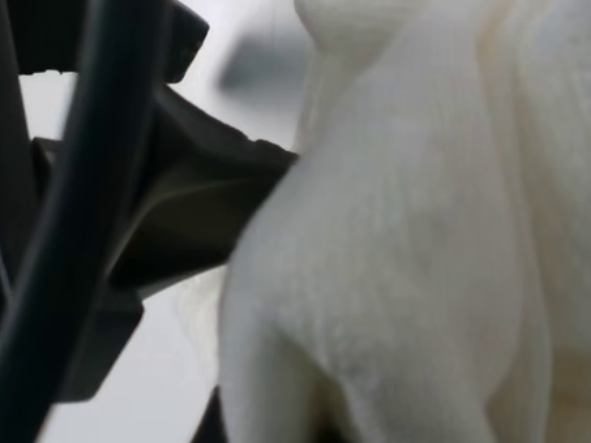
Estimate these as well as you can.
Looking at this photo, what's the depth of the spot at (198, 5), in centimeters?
approx. 21.4cm

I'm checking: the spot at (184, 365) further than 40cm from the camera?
no

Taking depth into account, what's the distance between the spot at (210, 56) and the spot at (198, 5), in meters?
approx. 0.016m

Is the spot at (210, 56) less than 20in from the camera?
yes

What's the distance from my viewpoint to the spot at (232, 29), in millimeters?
approx. 202mm

